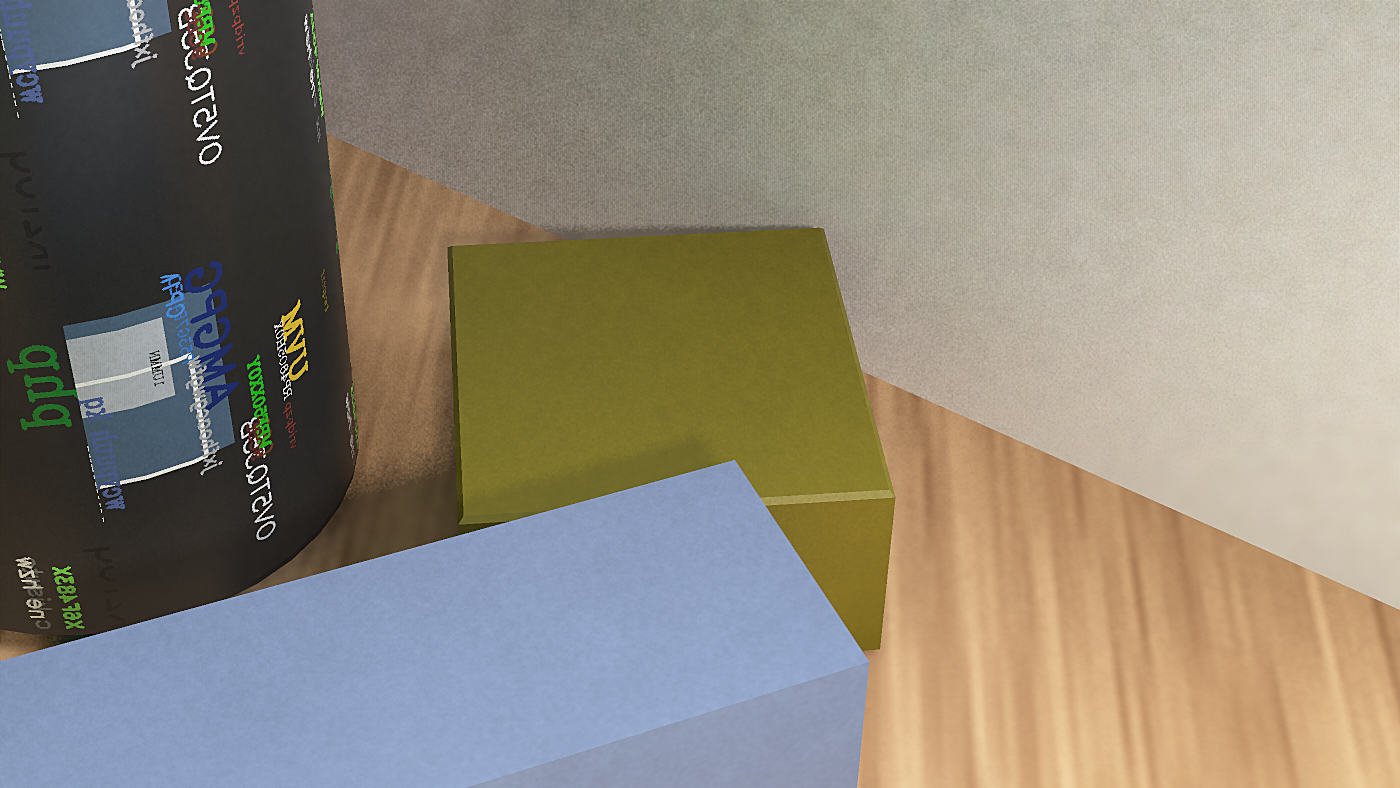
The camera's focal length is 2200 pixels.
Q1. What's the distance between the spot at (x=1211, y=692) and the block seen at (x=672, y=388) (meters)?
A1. around 0.077 meters

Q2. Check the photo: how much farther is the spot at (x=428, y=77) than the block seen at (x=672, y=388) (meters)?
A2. around 0.070 meters

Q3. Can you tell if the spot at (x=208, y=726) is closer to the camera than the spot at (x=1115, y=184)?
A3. yes

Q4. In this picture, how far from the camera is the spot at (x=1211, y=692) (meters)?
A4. around 0.273 meters

